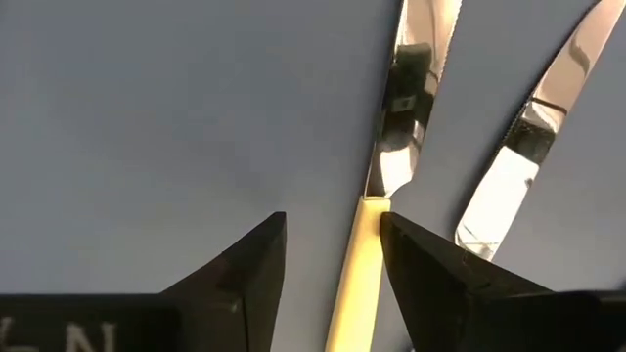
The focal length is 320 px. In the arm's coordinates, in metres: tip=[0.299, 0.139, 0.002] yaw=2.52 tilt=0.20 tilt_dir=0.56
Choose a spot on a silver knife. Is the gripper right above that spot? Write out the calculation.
Silver knife: at (518, 157)
Going straight down, the gripper lands at: (341, 228)
Gap right in the image ≈ 0.051 m
Gap up in the image ≈ 0.028 m
Image right, in the arm's axes = (cos(yaw), sin(yaw)) = (cos(2.52), sin(2.52)) = (-0.813, 0.582)
Image up, in the arm's axes = (-sin(yaw), cos(yaw)) = (-0.582, -0.813)
Move = gap right × image right + gap up × image up = 0.051 × (-0.813, 0.582) + 0.028 × (-0.582, -0.813) = (-0.058, 0.007) m
Target = tip + move = (0.299, 0.139) + (-0.058, 0.007) = (0.241, 0.146) m
Length of the move = √((-0.058)² + 0.007²) = 0.058 m
Lined up (within 0.02 m)? 0.058 ≥ 0.02, so no
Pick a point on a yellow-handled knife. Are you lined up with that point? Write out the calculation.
Yellow-handled knife: at (357, 264)
Going straight down, the gripper lands at: (341, 228)
Gap right in the image ≈ 0.007 m
Gap up in the image ≈ -0.013 m
Image right, in the arm's axes = (cos(yaw), sin(yaw)) = (cos(2.52), sin(2.52)) = (-0.813, 0.582)
Image up, in the arm's axes = (-sin(yaw), cos(yaw)) = (-0.582, -0.813)
Move = gap right × image right + gap up × image up = 0.007 × (-0.813, 0.582) + (-0.013) × (-0.582, -0.813) = (0.002, 0.015) m
Target = tip + move = (0.299, 0.139) + (0.002, 0.015) = (0.301, 0.154) m
Length of the move = √(0.002² + 0.015²) = 0.015 m
Lined up (within 0.02 m)? 0.015 < 0.02, so yes
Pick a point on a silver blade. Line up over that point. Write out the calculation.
Silver blade: at (411, 89)
Going straight down, the gripper lands at: (341, 228)
Gap right in the image ≈ 0.016 m
Gap up in the image ≈ 0.047 m
Image right, in the arm's axes = (cos(yaw), sin(yaw)) = (cos(2.52), sin(2.52)) = (-0.813, 0.582)
Image up, in the arm's axes = (-sin(yaw), cos(yaw)) = (-0.582, -0.813)
Move = gap right × image right + gap up × image up = 0.016 × (-0.813, 0.582) + 0.047 × (-0.582, -0.813) = (-0.040, -0.029) m
Target = tip + move = (0.299, 0.139) + (-0.040, -0.029) = (0.259, 0.110) m
Length of the move = √((-0.040)² + (-0.029)²) = 0.049 m
Already lined up (within 0.02 m)? 0.049 ≥ 0.02, so no
